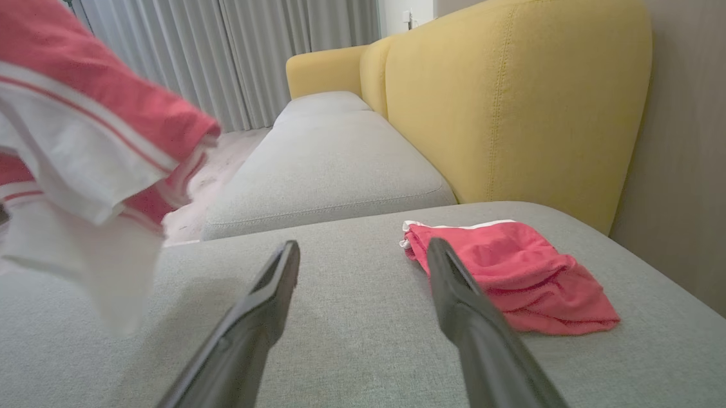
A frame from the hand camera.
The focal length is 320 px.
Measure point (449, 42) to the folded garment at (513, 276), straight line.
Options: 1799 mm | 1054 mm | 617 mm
617 mm
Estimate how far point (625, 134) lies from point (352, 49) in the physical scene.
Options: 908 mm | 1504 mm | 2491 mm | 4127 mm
2491 mm
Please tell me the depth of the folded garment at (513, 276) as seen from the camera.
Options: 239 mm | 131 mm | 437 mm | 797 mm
239 mm
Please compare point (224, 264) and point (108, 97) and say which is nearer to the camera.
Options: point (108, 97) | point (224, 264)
point (108, 97)
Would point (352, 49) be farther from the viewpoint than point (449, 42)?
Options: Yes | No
Yes
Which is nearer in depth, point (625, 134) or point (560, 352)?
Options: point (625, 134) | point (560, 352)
point (560, 352)
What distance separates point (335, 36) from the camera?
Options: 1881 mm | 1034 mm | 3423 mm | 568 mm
3423 mm
